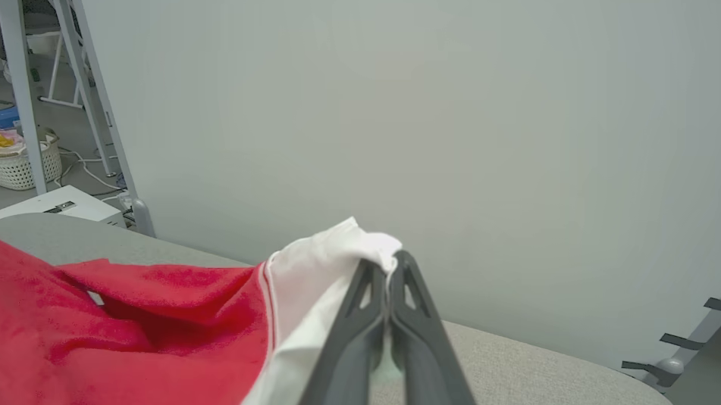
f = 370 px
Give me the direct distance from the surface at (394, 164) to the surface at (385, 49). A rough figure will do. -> 7 inches.
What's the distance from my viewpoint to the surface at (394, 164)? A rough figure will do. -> 25 inches.
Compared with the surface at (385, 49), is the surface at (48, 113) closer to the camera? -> No.
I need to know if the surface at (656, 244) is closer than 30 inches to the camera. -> Yes.
